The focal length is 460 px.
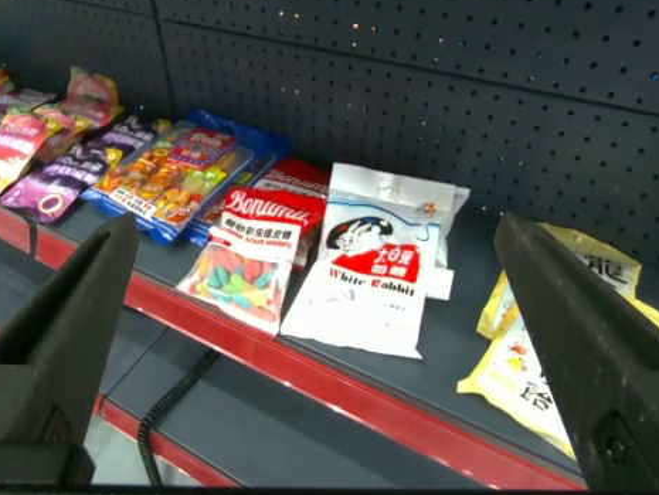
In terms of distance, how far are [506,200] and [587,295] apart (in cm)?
54.3

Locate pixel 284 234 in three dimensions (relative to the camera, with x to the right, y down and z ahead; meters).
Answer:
(-0.050, -0.014, 0.516)

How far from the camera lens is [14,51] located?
0.830 metres

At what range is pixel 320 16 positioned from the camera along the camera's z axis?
1.796 ft

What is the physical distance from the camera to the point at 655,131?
498mm

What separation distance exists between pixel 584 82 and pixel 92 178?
60.5cm

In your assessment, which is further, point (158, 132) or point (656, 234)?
point (158, 132)

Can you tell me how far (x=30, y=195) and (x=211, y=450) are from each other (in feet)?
1.642

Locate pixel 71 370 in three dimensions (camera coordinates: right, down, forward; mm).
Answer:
(-48, 23, 82)

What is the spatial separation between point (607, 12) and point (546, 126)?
120 millimetres

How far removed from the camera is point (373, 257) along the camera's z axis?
50.4 centimetres

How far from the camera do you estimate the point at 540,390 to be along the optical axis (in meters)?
0.428

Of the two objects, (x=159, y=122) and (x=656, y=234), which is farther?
(x=159, y=122)

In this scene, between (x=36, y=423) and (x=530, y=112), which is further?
(x=530, y=112)

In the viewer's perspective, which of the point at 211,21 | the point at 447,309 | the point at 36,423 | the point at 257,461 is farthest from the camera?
the point at 257,461

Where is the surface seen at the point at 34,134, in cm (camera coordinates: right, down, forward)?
(-44.4, -17.1, 65.8)

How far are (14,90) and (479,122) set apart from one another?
2.780 ft

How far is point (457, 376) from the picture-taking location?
0.455 m

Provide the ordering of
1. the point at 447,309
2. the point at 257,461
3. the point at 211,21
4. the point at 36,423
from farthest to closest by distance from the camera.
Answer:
the point at 257,461 > the point at 211,21 > the point at 447,309 > the point at 36,423

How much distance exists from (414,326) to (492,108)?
0.265m

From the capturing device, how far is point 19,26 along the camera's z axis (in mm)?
779

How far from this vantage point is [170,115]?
0.763m

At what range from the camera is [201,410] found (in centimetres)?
81.6
